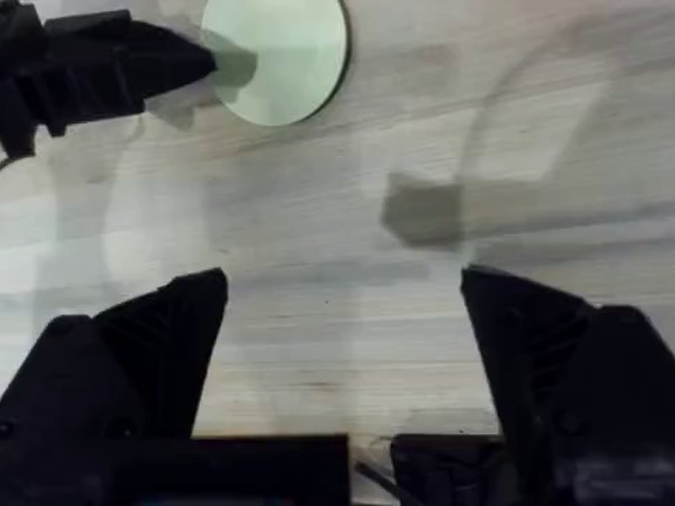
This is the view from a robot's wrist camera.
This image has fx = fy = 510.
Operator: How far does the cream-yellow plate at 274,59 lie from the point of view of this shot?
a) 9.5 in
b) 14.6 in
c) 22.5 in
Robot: b)
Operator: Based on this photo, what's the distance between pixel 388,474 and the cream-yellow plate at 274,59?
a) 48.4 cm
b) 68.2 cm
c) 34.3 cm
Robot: c)
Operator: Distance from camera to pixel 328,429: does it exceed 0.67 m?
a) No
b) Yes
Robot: a)
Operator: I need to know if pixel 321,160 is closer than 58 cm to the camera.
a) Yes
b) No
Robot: a)
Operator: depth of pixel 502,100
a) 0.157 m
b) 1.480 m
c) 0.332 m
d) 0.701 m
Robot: c)
